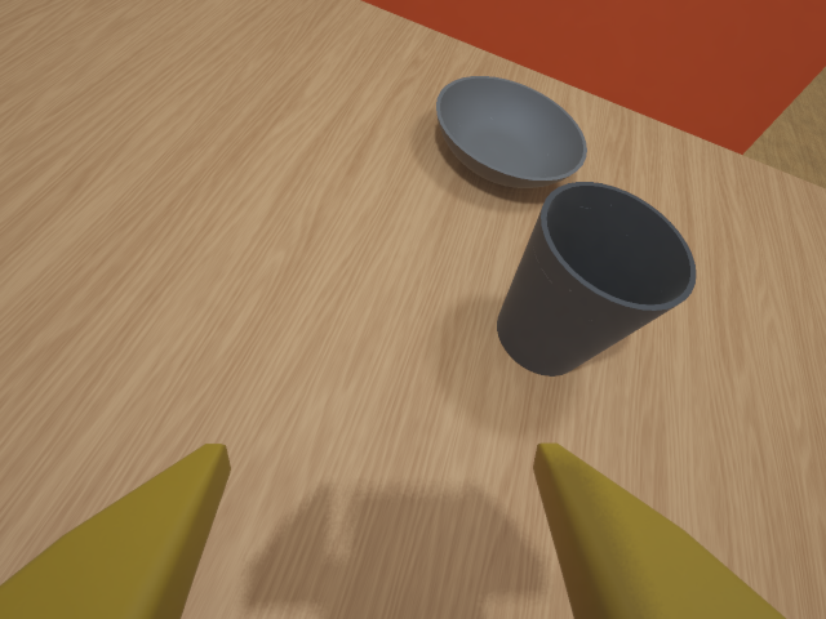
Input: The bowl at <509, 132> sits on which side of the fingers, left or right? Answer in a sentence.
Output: Relative to the end effector, the bowl falls on the right.
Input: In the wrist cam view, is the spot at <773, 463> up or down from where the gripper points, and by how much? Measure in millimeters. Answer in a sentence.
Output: In the end effector frame, the vertical misalignment between the approach axis and the spot at <773, 463> is 161 millimeters down.
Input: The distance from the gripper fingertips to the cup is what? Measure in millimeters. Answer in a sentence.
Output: The cup is located 238 millimeters from the end effector's fingertips.
